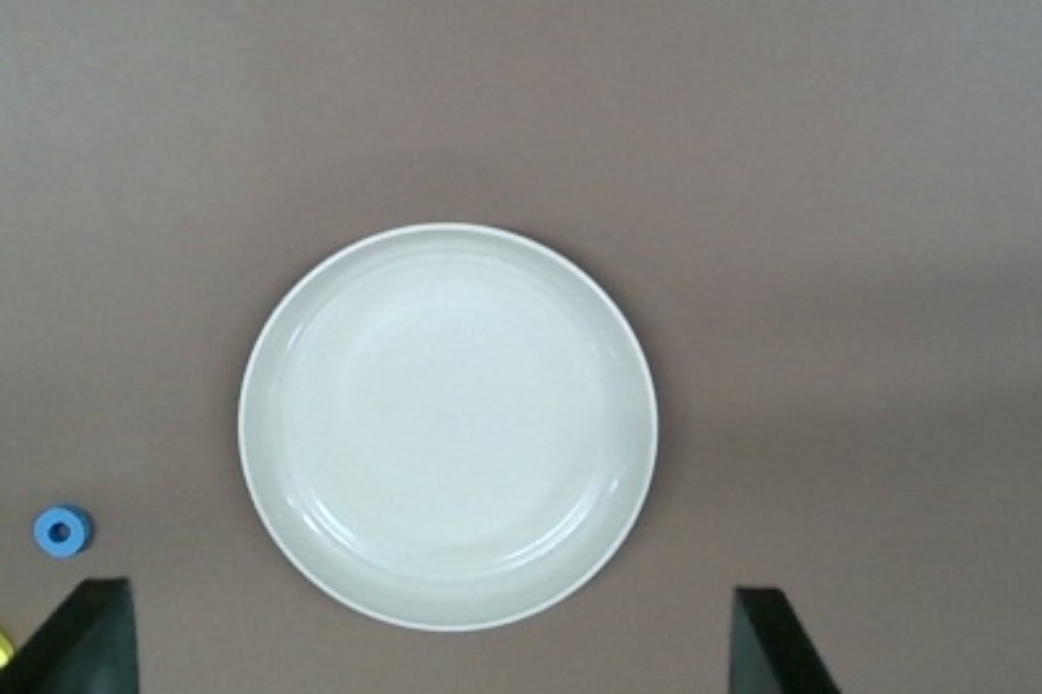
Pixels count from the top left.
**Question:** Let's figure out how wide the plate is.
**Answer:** 19.9 centimeters

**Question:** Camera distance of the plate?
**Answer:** 49.9 centimeters

